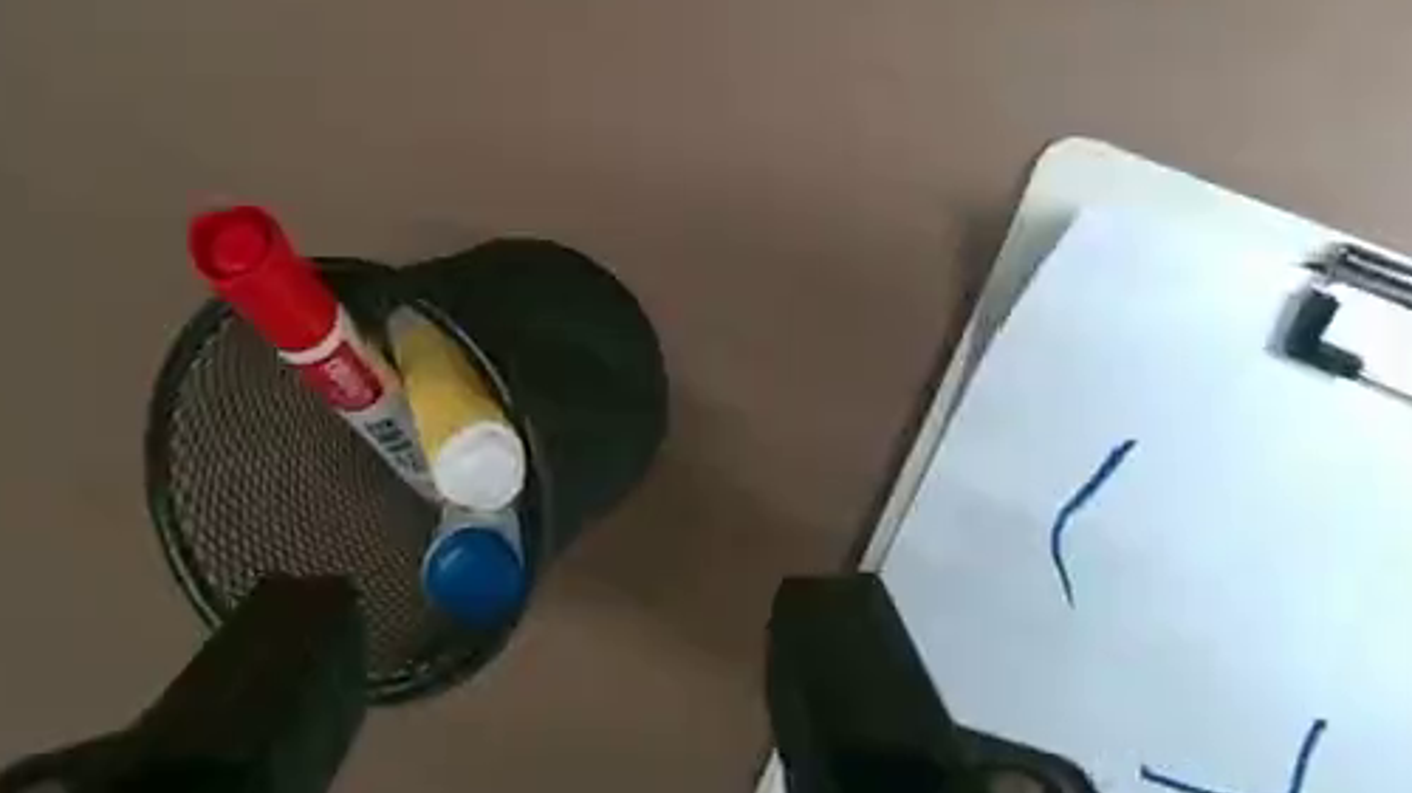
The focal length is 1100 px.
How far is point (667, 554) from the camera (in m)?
0.298
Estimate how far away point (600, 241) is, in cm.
29.5
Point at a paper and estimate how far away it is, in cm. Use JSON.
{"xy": [1193, 565], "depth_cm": 25.8}
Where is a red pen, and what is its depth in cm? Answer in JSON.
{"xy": [247, 255], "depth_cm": 18.0}
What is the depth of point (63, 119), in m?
0.342
